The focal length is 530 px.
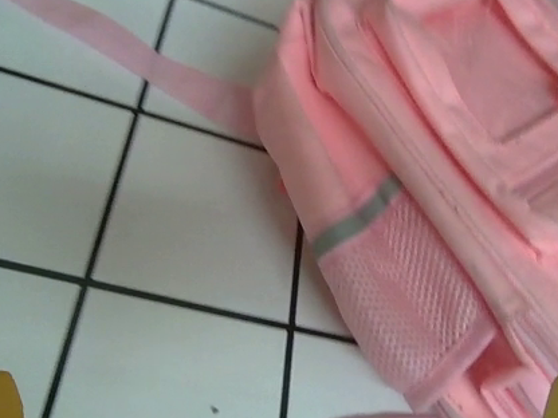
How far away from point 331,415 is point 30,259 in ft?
0.510

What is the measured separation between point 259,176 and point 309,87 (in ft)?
0.207

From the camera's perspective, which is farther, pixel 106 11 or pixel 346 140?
pixel 106 11

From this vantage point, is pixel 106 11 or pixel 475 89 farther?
pixel 106 11

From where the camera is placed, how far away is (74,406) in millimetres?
213

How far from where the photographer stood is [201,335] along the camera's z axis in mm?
245

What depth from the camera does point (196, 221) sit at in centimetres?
27.0

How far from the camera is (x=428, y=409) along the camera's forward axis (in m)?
0.266

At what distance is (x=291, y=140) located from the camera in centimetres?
25.3

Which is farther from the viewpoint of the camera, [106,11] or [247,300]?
[106,11]

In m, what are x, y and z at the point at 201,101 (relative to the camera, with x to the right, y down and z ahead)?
(-0.044, -0.062, 0.306)

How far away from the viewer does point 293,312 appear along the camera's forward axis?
26.6cm

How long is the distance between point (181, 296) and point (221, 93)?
12.7 centimetres

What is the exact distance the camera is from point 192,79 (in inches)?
12.22

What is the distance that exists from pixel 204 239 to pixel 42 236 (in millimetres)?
76

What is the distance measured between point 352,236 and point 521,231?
0.071m

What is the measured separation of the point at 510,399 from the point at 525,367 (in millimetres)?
18

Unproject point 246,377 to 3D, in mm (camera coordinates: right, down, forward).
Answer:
(-15, 77, 244)

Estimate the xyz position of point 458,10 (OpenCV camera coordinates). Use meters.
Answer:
(0.094, -0.105, 0.278)

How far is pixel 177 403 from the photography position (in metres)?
0.228

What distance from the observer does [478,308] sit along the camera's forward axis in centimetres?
22.4
